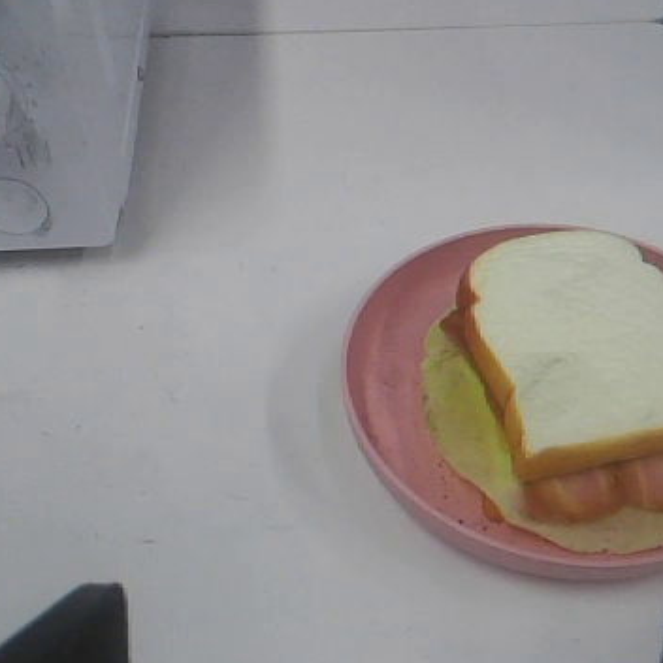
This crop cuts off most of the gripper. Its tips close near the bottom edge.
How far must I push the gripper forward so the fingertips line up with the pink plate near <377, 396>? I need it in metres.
approx. 0.324 metres
